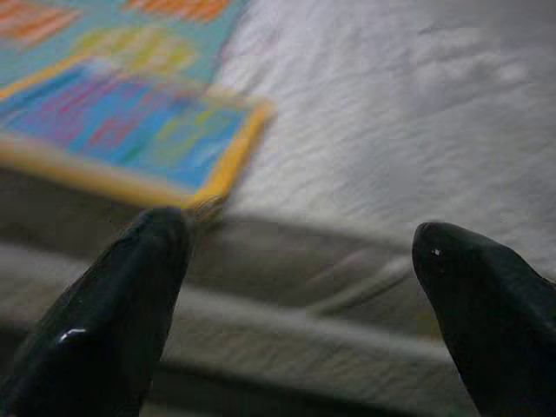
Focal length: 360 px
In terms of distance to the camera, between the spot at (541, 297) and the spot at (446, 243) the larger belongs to the spot at (446, 243).
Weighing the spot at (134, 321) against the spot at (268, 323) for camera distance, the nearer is the spot at (134, 321).
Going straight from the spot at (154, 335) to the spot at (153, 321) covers 0.4 centimetres.
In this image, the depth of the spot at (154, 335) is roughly 7.7 centimetres.
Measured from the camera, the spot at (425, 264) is 9.6 centimetres away.
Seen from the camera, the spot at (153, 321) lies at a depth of 7.5 centimetres.
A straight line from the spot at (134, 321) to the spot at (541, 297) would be 7.3 centimetres long.
